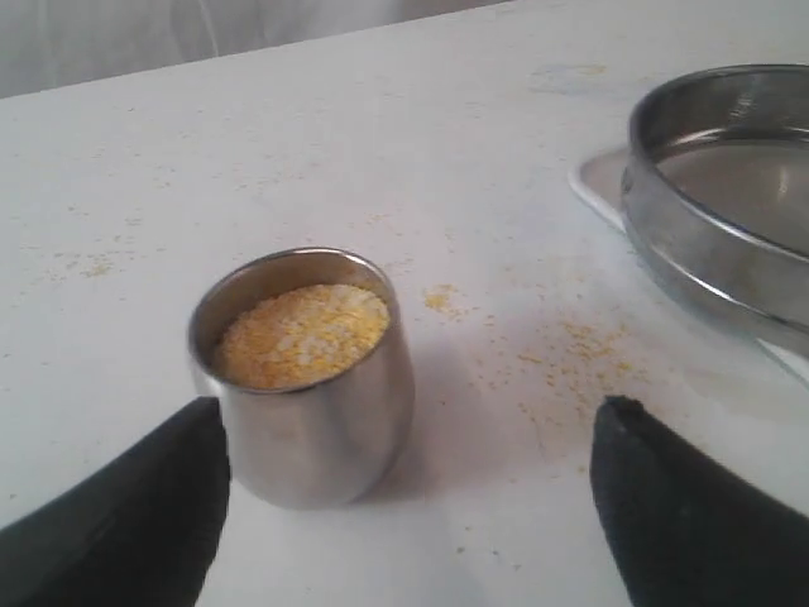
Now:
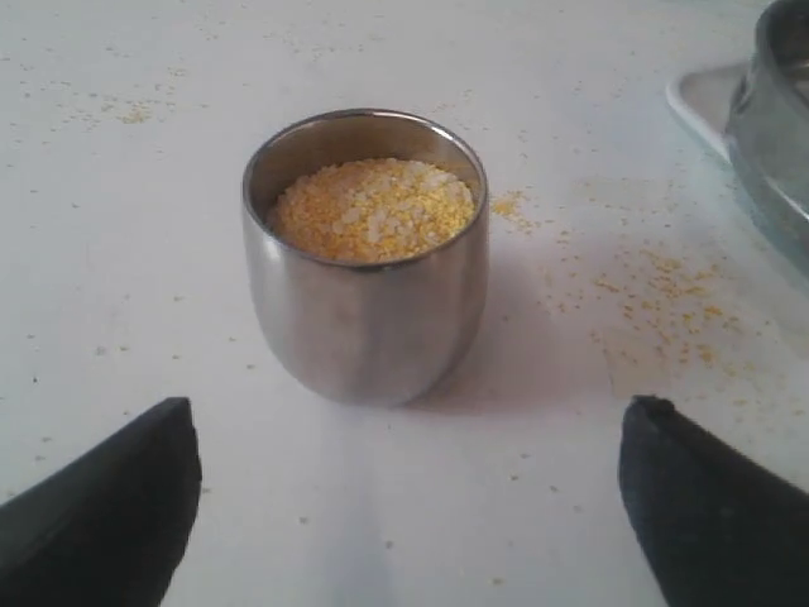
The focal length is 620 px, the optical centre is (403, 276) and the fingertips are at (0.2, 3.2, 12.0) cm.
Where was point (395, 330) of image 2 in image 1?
[332, 438]
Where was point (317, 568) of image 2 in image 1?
out of view
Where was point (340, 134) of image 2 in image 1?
[273, 273]
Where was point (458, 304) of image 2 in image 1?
[385, 404]
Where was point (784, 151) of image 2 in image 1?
[662, 222]
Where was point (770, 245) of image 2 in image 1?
[668, 299]
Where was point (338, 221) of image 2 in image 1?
[274, 349]
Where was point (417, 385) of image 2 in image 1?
[363, 482]
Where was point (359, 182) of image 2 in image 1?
[292, 311]
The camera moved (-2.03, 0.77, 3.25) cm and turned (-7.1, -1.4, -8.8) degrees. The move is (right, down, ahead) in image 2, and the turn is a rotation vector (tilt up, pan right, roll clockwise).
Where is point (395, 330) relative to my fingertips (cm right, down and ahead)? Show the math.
In image 1: (332, 438)
Lens distortion: small
With the camera's turn undone = (332, 438) rotated by (7.1, 1.4, 8.8) degrees = (331, 347)
Shift in x = 331 - 395 = -64 px
Pixels from centre = 331 - 403 = -72 px
Depth = (focal length × move right - pixels from centre × move ahead) / shift = (620 × (-2.03) - (-72) × 3.25) / (-64) = (-1258.6 - (-234)) / (-64) = -1024.6 / (-64) = 16.0 cm
Right of the camera = (x - centre x) × depth / focal length = (395 - 403) × 16.0 / 620 = -0.2 cm
Down from the camera = (y - centre y) × depth / focal length = (330 - 276) × 16.0 / 620 = 1.4 cm
Offset = (right, down, depth) - fingertips = (-0.2, 1.4, 16.0) - (0.2, 3.2, 12.0) = (-0.4, -1.8, 4.0) cm
Between the fingers? no
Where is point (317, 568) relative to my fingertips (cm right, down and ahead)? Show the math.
In image 1: out of view, so can't triangulate
Depth ≈ 17.2 cm
Right of the camera = (x - centre x) × depth / focal length = (317 - 403) × 17.2 / 620 = -2.4 cm
Down from the camera = (y - centre y) × depth / focal length = (568 - 276) × 17.2 / 620 = 8.1 cm
Offset = (right, down, depth) - fingertips = (-2.4, 8.1, 17.2) - (0.2, 3.2, 12.0) = (-2.6, 4.9, 5.2) cm
Between the fingers? no
